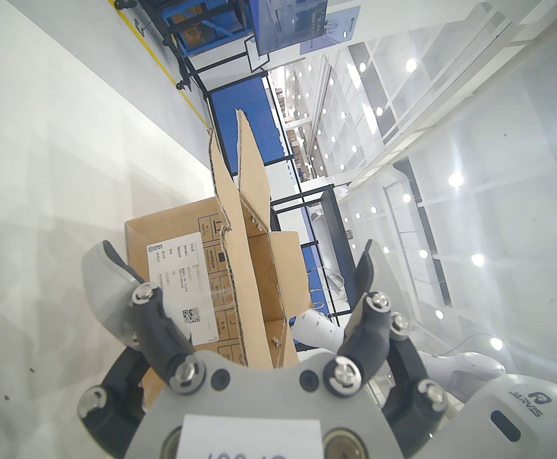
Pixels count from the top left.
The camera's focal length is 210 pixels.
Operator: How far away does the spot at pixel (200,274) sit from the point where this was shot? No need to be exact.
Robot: approx. 24 cm
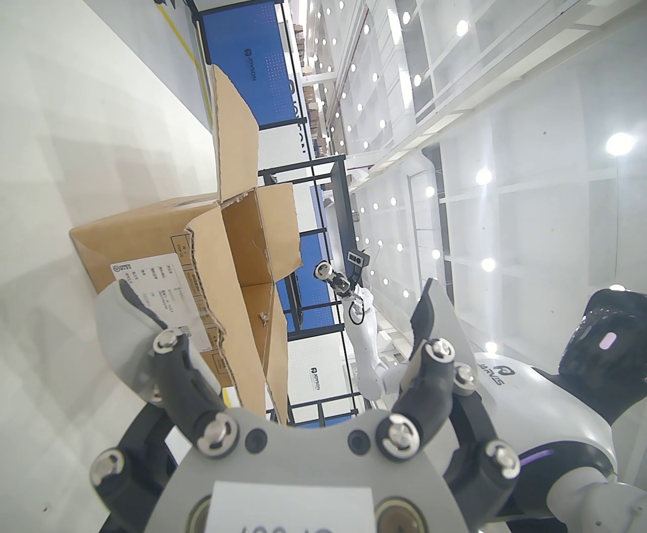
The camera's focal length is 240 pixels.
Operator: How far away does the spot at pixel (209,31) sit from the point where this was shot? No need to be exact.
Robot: approx. 276 cm
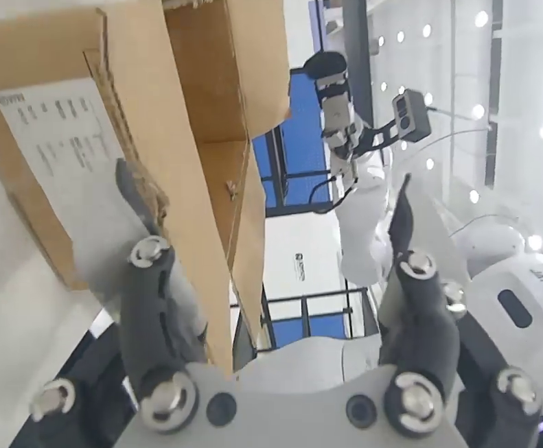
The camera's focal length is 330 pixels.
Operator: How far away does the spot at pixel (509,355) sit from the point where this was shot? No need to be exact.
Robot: approx. 41 cm
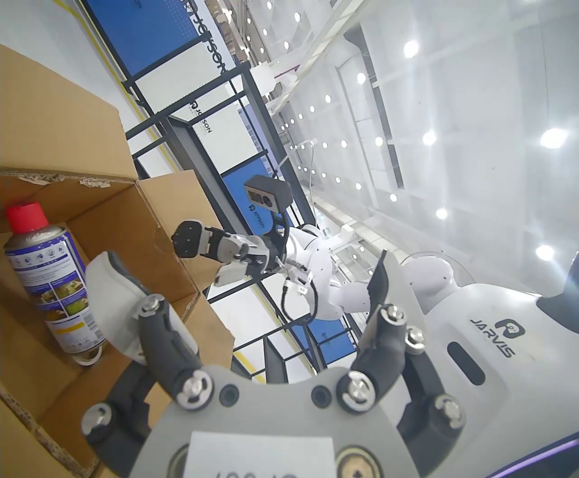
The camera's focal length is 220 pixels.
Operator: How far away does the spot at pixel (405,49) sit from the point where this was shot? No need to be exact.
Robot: approx. 339 cm
